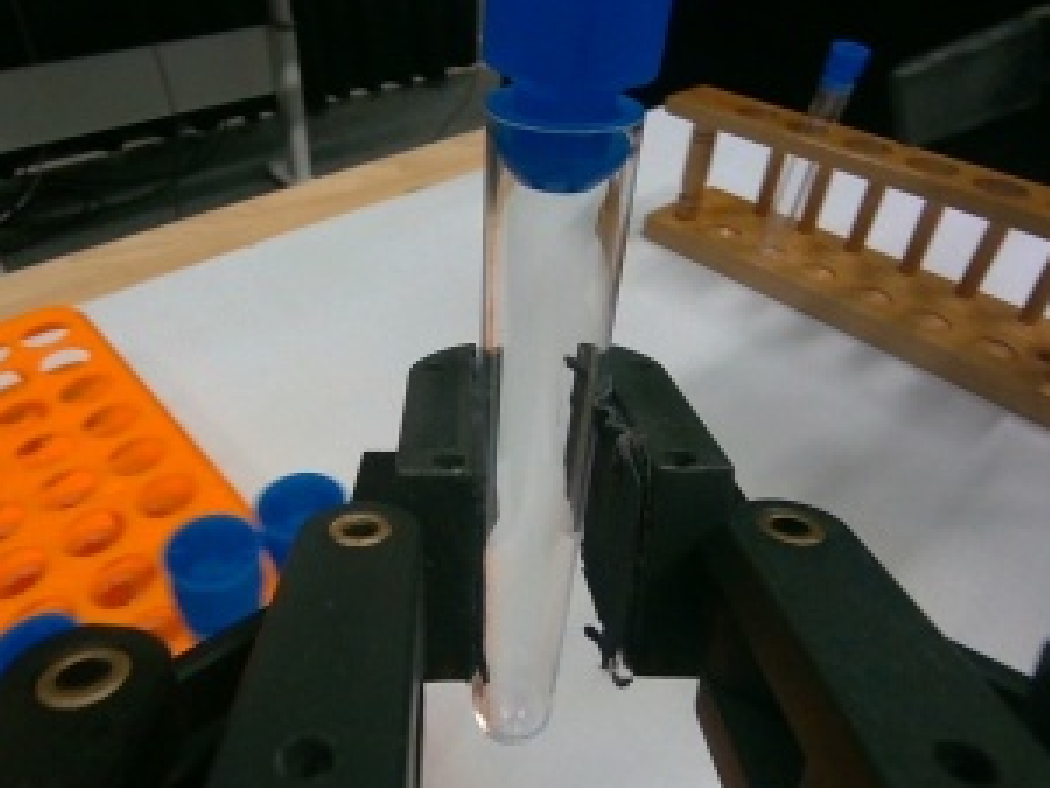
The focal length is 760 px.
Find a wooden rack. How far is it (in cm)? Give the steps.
Position in the image: (1044, 365)
Endpoints: (876, 343), (943, 159)
Size in pixels = √((943 - 876)² + (343 - 159)²) = 196 px
Real size ≈ 9.0 cm
Depth = focal length · real size / size in pixels = 760 · 9.0 / 196 = 34.9 cm
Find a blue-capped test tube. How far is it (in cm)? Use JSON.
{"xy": [575, 15], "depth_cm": 5.6}
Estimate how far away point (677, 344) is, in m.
0.377
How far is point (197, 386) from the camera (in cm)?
34.7
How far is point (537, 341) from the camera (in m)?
0.072
